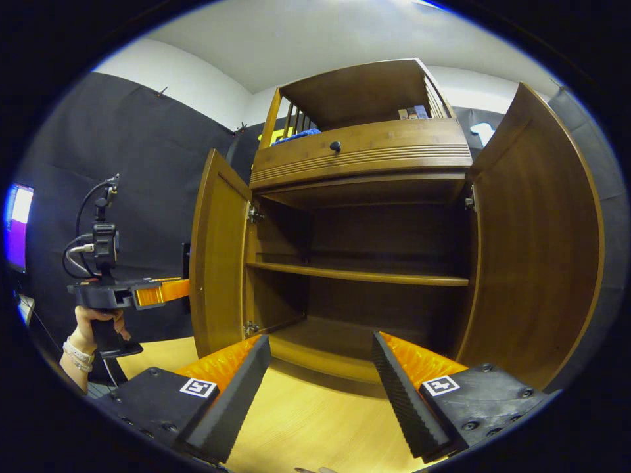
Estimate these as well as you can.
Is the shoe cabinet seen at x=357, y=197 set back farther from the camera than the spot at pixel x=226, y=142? nope
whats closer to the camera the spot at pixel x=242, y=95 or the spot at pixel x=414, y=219 the spot at pixel x=414, y=219
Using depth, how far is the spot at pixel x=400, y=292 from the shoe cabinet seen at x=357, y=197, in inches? approximately 15.3 in
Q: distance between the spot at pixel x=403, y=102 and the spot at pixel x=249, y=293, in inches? approximately 38.3 in
